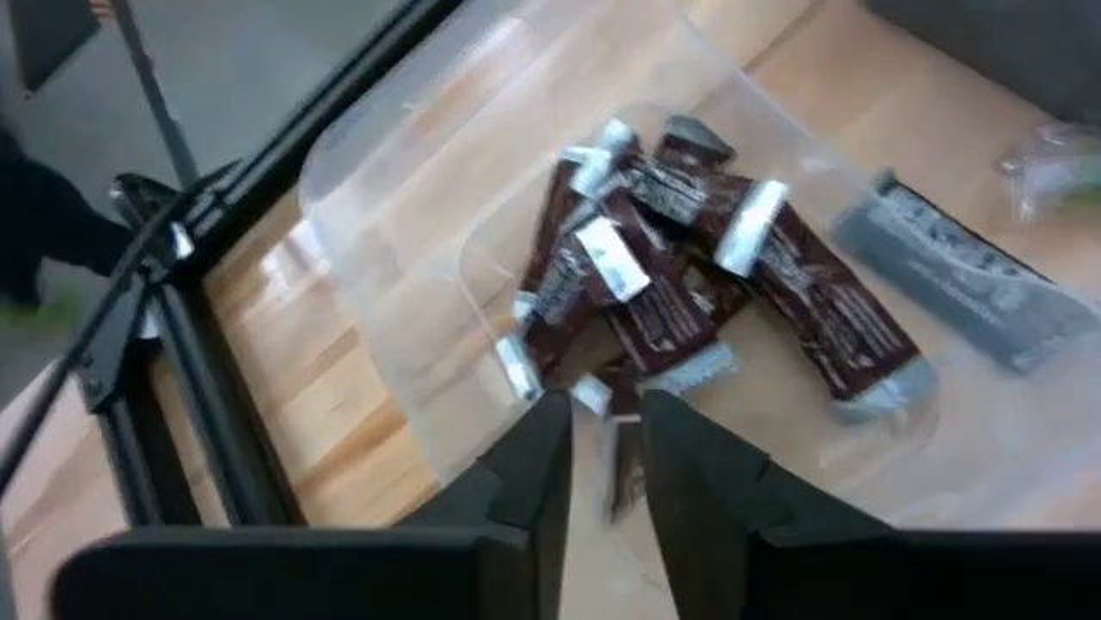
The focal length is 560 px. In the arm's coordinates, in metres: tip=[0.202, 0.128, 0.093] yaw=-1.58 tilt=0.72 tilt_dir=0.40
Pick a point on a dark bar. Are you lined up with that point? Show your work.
Dark bar: at (246, 471)
Spot straight below the gripper: (678, 448)
Error right in the image ≈ -0.188 m
Error up in the image ≈ -0.008 m
Image right, in the arm's axes = (cos(yaw), sin(yaw)) = (cos(-1.58), sin(-1.58)) = (-0.009, -1.000)
Image up, in the arm's axes = (-sin(yaw), cos(yaw)) = (1.000, -0.009)
Move = error right * image right + error up * image up = -0.188 * (-0.009, -1.000) + (-0.008) * (1.000, -0.009) = (-0.006, 0.188) m
New position = tip + move = (0.202, 0.128) + (-0.006, 0.188) = (0.196, 0.316) m
Distance to move = sqrt((-0.006)^2 + 0.188^2) = 0.188 m
Lined up (within 0.02 m)? 0.188 >= 0.02, so no
